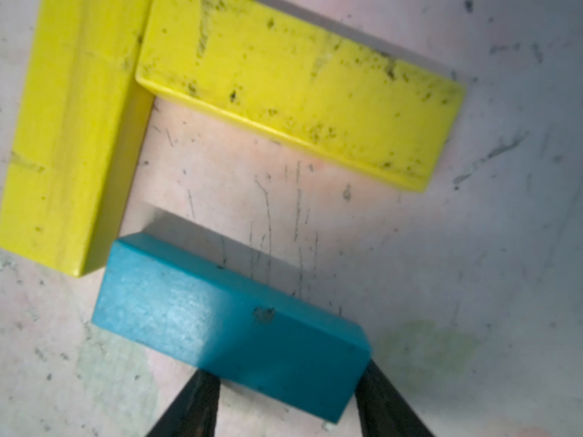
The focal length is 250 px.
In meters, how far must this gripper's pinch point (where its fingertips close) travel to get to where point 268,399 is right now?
0.018

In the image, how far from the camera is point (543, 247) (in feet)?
0.310

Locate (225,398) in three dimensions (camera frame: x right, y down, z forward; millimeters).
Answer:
(-28, 70, 99)

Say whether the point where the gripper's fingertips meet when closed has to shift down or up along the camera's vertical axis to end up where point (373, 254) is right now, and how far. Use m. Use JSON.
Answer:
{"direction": "up", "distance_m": 0.041}

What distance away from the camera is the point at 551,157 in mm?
91

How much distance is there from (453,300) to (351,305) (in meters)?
0.039

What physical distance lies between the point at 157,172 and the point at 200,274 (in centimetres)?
4.0

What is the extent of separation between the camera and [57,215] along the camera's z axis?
0.074m

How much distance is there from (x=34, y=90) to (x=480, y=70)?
141 mm

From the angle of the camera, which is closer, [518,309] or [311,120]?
[311,120]

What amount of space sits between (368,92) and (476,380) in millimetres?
110

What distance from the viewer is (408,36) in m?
0.086

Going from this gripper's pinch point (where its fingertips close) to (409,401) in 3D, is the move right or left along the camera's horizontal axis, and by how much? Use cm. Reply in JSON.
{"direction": "right", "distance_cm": 5.2}

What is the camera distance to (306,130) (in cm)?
7.3

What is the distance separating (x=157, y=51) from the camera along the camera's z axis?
0.229ft

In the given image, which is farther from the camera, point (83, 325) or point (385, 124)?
point (83, 325)

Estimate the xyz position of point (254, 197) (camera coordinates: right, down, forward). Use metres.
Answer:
(-0.014, -0.007, 0.090)

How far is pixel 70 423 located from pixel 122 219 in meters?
0.089

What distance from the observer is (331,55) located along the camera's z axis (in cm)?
7.2

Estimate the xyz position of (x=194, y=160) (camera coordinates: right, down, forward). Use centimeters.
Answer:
(-3.5, -1.9, 8.8)

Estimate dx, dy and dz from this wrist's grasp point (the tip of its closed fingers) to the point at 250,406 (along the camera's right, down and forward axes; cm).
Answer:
(-1.3, 2.0, 0.6)

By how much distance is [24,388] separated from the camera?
0.097m

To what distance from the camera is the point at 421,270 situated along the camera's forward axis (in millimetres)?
94

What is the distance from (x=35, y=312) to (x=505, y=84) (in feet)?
0.631
